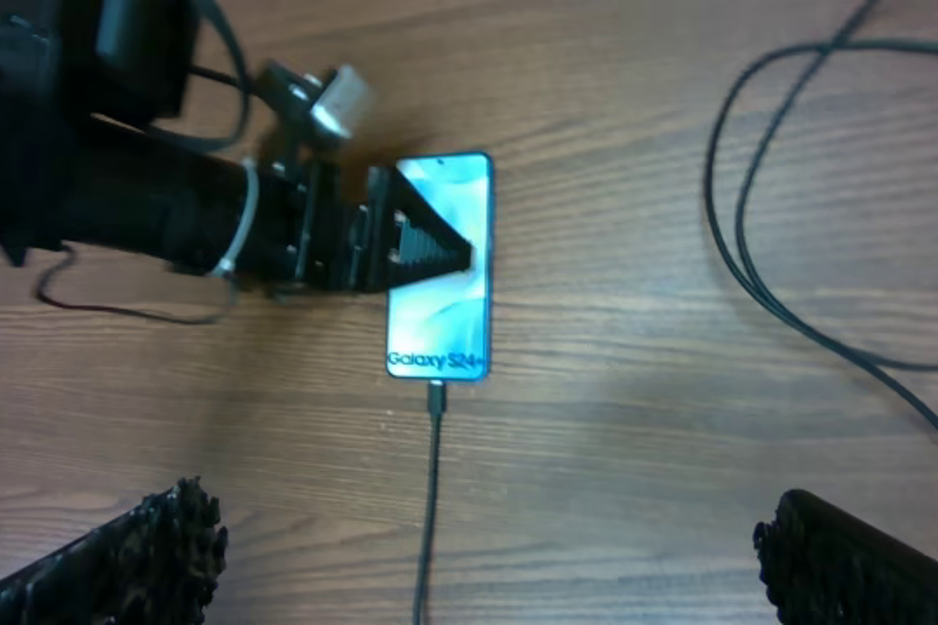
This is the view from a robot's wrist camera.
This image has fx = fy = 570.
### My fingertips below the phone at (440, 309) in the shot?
yes

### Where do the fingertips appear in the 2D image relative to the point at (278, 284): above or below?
below

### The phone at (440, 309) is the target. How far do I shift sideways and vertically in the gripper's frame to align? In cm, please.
left by 4.5cm, then down by 9.1cm

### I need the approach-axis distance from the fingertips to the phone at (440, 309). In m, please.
around 0.284m

